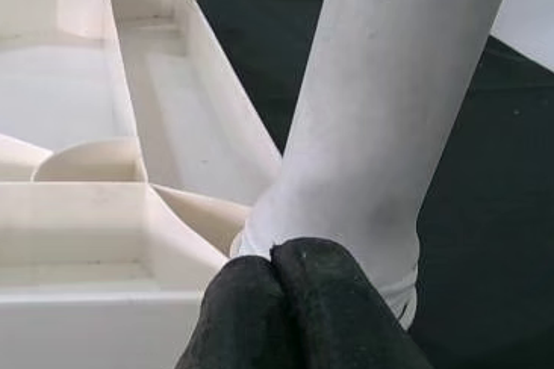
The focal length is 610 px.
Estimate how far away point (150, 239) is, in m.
0.19
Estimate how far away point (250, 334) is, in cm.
6.9
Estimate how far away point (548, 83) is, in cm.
42.1
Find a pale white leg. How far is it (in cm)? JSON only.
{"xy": [409, 3], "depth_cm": 11.9}
